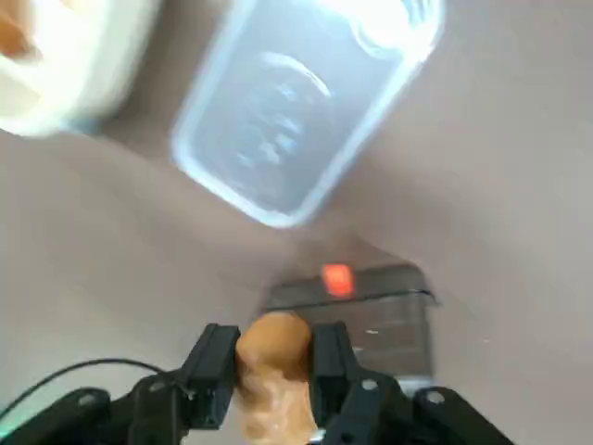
dist the surface at x=401, y=423 to the surface at x=56, y=201	32 cm
more distant: the surface at x=17, y=401 or the surface at x=511, y=351	The surface at x=17, y=401
which nearer the surface at x=576, y=133 or the surface at x=401, y=423	The surface at x=401, y=423
estimated depth of the surface at x=46, y=252	32 cm
camera-to-surface at x=305, y=24 distance	22 cm
